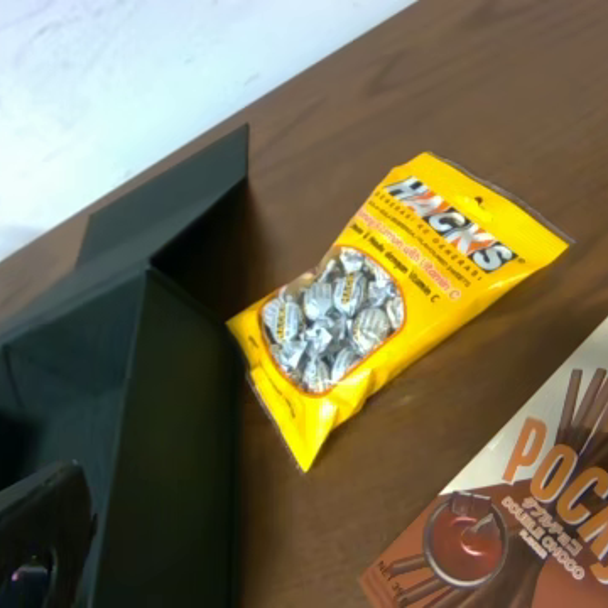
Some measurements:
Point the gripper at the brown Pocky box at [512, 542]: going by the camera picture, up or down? Down
